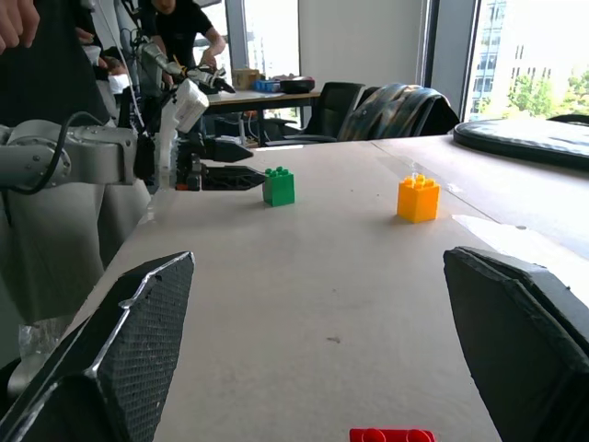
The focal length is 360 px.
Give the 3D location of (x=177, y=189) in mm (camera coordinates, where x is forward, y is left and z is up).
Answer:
(410, 126, 36)

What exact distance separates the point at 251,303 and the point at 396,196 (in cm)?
25.4

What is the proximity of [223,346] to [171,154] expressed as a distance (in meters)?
0.228

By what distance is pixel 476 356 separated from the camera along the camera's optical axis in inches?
3.25

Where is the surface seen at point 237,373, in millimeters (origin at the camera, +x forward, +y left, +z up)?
(213, 30, -90)

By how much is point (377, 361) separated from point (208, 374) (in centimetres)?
10.1

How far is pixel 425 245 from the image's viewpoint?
0.335 meters

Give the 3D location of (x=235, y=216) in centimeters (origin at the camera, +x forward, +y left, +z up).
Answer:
(41.8, 6.2, 0.5)

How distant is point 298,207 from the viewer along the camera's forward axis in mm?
433

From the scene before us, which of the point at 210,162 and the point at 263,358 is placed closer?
the point at 263,358

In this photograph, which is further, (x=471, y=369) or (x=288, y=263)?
(x=288, y=263)

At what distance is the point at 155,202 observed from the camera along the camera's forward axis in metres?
0.478

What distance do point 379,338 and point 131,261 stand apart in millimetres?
232

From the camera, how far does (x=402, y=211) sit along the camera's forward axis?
0.389 m

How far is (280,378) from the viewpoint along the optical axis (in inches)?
8.18

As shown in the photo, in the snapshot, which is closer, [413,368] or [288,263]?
[413,368]

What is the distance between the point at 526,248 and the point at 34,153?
46.7cm

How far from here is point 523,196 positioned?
0.423m

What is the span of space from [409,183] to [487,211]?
0.096m

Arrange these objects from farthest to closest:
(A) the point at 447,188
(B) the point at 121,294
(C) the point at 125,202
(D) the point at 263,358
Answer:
1. (C) the point at 125,202
2. (A) the point at 447,188
3. (D) the point at 263,358
4. (B) the point at 121,294

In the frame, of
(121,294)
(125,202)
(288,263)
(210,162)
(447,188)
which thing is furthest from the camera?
(125,202)

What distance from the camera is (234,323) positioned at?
0.253 m

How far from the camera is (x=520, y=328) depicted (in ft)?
0.219
